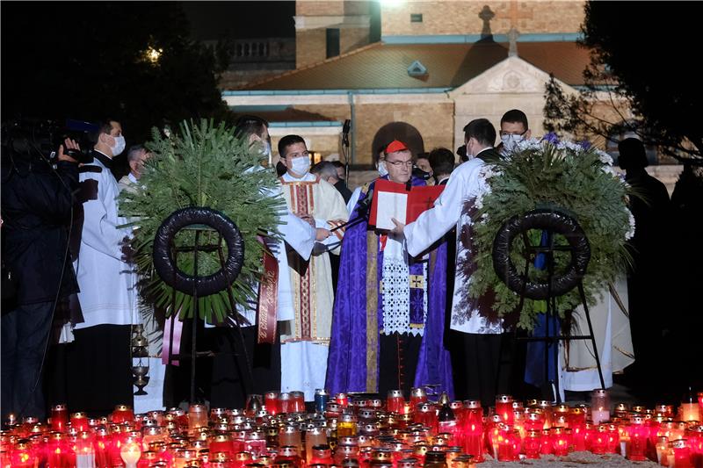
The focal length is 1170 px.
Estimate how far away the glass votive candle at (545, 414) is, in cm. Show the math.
Endpoints: (544, 400), (545, 428)
Actual span ≈ 18.8 cm
Apparent span = √((545 - 544)² + (428 - 400)²) = 28 px
Depth = focal length × actual span / apparent span = 1170 × 18.8 / 28 = 785.6 cm
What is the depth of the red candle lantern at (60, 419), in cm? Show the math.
Endpoints: (59, 404), (59, 431)
Actual span ≈ 17.8 cm
Apparent span = 431 - 404 = 27 px
Depth = focal length × actual span / apparent span = 1170 × 17.8 / 27 = 771.3 cm
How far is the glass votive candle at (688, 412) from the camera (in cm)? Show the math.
Endpoints: (678, 412), (700, 412)
Actual span ≈ 14.6 cm
Apparent span = 700 - 678 = 22 px
Depth = focal length × actual span / apparent span = 1170 × 14.6 / 22 = 776.5 cm
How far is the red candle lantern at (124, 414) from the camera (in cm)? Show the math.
Endpoints: (111, 414), (134, 414)
Actual span ≈ 15.2 cm
Apparent span = 134 - 111 = 23 px
Depth = focal length × actual span / apparent span = 1170 × 15.2 / 23 = 773.2 cm
